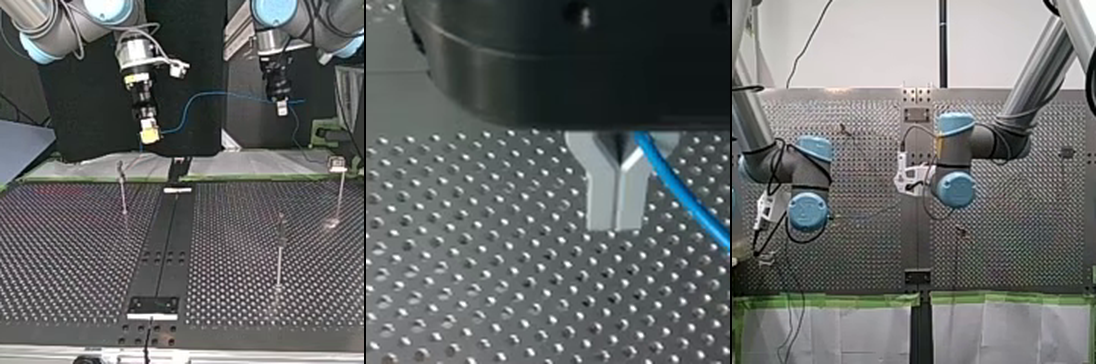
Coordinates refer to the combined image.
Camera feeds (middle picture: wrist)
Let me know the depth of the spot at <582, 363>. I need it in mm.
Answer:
457 millimetres
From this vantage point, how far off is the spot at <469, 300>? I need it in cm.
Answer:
46.7 centimetres
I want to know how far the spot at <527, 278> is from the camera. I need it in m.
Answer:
0.483 metres
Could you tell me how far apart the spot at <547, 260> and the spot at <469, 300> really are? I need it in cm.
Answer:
6.4 centimetres
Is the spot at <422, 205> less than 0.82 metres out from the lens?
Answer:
yes
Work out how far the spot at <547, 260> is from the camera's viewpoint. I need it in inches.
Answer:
19.4 inches
